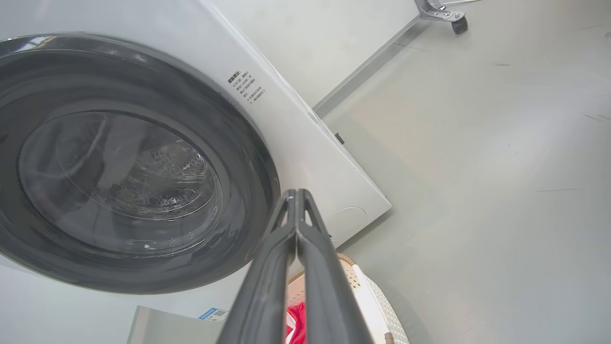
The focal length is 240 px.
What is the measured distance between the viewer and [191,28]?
278 millimetres

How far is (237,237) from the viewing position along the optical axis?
455 mm

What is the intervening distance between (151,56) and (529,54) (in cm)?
80.9

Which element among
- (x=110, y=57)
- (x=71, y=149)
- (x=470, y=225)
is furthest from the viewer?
(x=470, y=225)

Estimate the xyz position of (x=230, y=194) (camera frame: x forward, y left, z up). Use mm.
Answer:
(416, 134, -7)

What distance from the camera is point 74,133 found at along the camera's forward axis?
0.327 meters

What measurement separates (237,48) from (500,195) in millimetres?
521

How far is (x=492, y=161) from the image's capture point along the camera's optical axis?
19.19 inches

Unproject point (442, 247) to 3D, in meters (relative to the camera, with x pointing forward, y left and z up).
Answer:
(0.464, -0.270, -0.113)

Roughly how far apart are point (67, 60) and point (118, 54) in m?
0.056

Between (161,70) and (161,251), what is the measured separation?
0.365m

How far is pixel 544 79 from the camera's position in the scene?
19.63 inches

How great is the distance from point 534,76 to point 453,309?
0.556m

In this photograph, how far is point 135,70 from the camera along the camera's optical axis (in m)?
0.274

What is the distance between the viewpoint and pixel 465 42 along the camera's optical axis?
73.3cm

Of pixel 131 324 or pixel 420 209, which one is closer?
pixel 420 209

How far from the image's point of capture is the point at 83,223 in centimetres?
41.5

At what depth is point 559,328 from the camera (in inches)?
11.83

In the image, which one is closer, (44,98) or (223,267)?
(44,98)

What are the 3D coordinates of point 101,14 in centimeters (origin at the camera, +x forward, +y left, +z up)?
(25.0, 23.0, 19.8)

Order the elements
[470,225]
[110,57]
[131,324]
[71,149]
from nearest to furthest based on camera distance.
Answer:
1. [110,57]
2. [71,149]
3. [470,225]
4. [131,324]

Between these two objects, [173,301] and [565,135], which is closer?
[565,135]

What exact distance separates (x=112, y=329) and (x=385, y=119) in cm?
139.4
